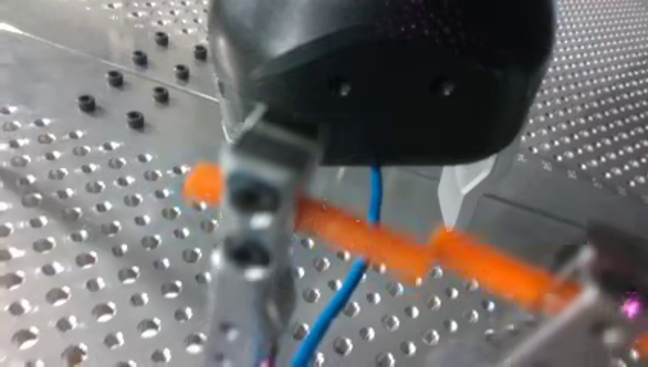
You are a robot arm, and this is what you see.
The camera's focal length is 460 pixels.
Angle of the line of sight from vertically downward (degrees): 47
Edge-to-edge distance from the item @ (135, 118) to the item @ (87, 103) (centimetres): 2
